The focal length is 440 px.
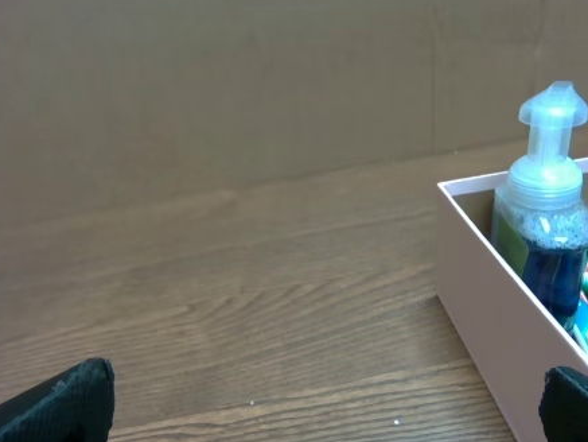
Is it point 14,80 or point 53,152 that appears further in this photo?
point 53,152

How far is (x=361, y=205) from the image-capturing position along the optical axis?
0.516 meters

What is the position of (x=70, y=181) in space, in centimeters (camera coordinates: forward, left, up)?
(60.3, 29.4, 5.2)

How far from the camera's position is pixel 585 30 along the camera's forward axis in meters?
0.542

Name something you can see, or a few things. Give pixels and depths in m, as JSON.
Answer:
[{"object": "box", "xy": [490, 299], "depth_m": 0.236}]

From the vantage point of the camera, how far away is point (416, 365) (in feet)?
0.977

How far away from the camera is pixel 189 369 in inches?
13.20

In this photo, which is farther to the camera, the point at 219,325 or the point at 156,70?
the point at 156,70

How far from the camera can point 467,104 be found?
1.905 ft

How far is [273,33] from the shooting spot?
1.718 feet

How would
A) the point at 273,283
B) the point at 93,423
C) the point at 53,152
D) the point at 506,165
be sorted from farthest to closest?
the point at 53,152, the point at 506,165, the point at 273,283, the point at 93,423

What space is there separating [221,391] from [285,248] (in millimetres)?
181

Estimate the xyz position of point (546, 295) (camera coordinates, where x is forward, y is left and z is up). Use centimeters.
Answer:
(25.4, -15.5, -4.6)

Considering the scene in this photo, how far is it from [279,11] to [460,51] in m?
0.235

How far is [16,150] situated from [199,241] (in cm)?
27.6

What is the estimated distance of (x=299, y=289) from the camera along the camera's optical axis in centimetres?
39.7

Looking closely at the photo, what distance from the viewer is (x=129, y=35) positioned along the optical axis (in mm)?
517

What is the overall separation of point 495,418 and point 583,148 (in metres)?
0.447
